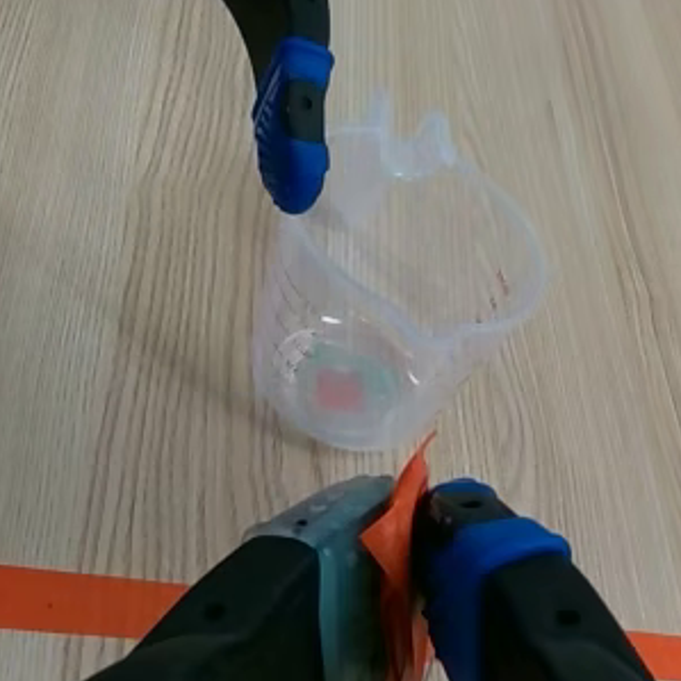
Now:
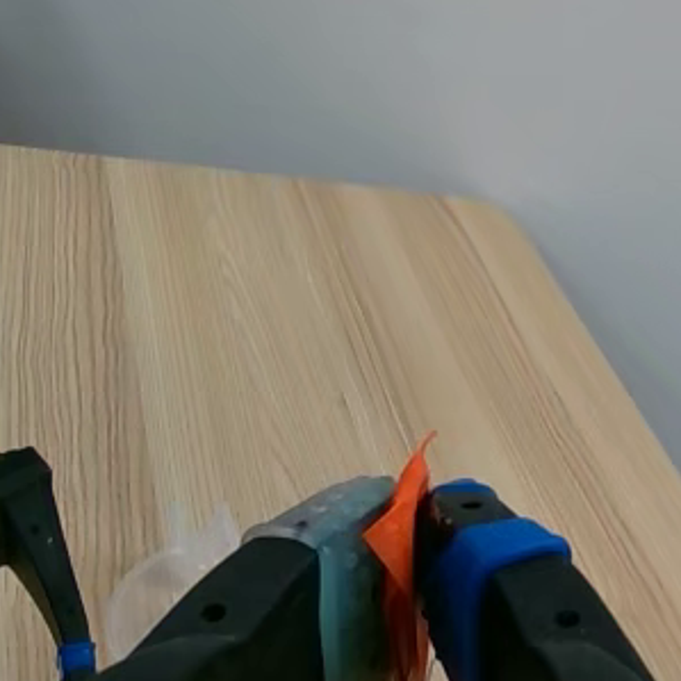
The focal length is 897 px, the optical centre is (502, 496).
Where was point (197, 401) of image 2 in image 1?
[389, 50]
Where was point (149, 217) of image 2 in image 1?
out of view
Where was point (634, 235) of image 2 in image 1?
out of view
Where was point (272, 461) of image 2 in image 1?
[463, 140]
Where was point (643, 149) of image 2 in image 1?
out of view
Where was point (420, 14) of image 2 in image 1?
out of view
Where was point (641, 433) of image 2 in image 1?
out of view
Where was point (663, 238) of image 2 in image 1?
out of view
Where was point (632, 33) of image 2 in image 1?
out of view
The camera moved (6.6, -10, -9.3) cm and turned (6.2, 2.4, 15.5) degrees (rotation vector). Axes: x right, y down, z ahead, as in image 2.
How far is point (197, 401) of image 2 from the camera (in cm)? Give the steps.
In image 1: (389, 50)
Lens distortion: small
Corrected for the turn = (389, 50) rotated by (-6.2, -2.4, -15.5) degrees = (258, 210)
Parallax in y = 210 − 401 = -191 px
Pixels from centre = 210 − 496 = -286 px
Depth = (focal length × move down − pixels from centre × move ahead) ÷ parallax = (897 × (-10) − (-286) × (-9.3)) ÷ (-191) = (-8970 − 2659.8) ÷ (-191) = -11629.8 ÷ (-191) = 60.9 cm
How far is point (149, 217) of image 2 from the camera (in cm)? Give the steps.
In image 1: out of view, so can't triangulate
Depth ≈ 72.6 cm
